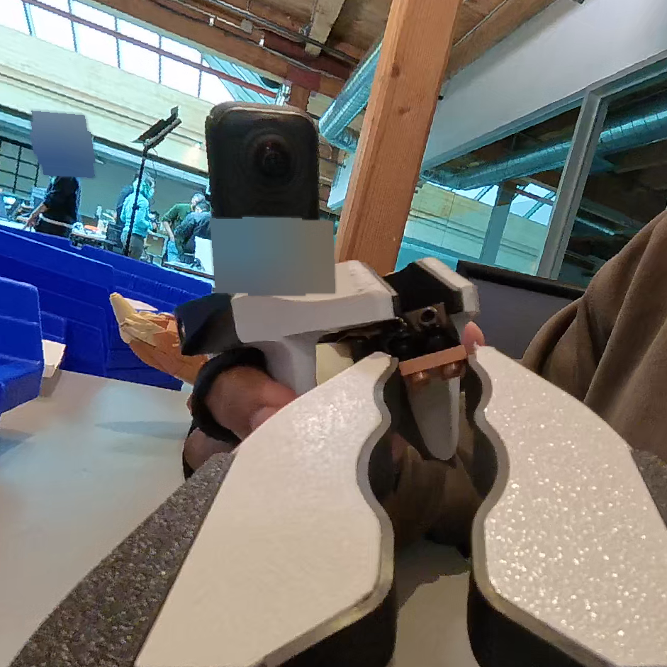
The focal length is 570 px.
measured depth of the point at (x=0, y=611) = 245mm.
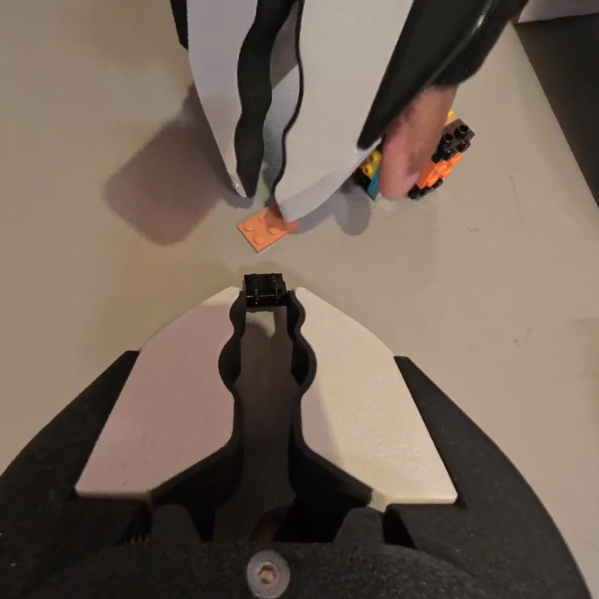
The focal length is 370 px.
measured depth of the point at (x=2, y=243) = 159mm.
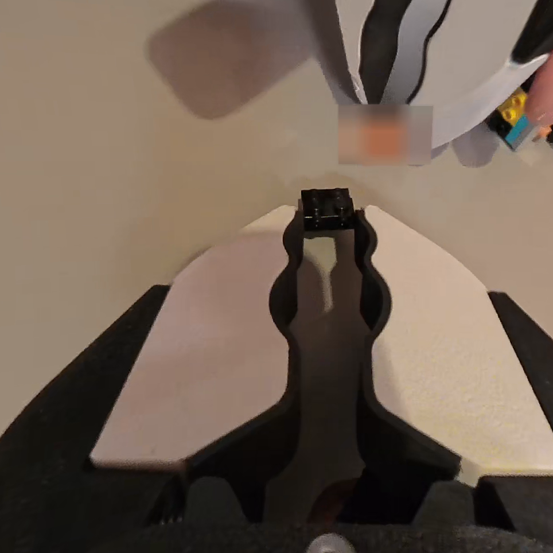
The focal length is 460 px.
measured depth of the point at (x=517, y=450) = 64mm.
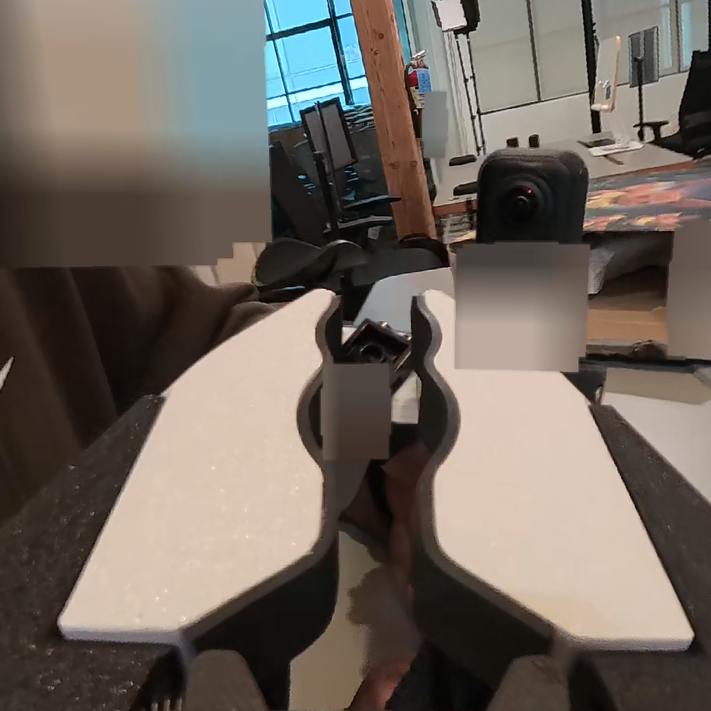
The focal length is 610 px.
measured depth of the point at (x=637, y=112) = 4141mm.
